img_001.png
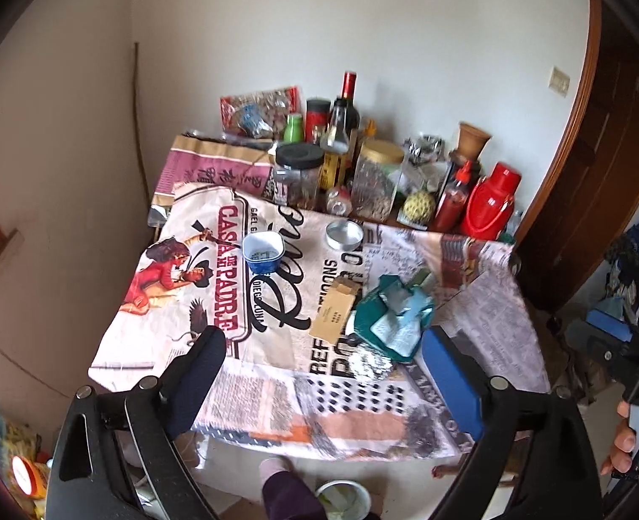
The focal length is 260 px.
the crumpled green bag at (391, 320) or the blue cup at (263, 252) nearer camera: the crumpled green bag
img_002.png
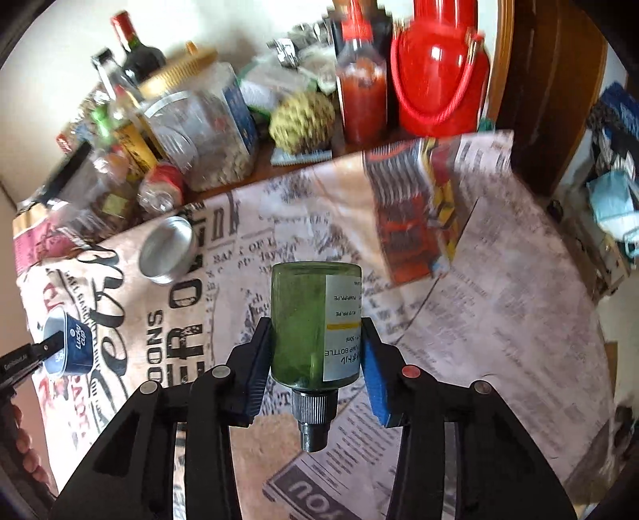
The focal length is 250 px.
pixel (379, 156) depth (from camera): 24.6 centimeters
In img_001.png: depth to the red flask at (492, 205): 44.0 centimeters
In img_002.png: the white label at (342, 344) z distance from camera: 9.5 centimeters
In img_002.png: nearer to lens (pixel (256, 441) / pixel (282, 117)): pixel (256, 441)
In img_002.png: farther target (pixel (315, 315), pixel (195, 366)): pixel (195, 366)
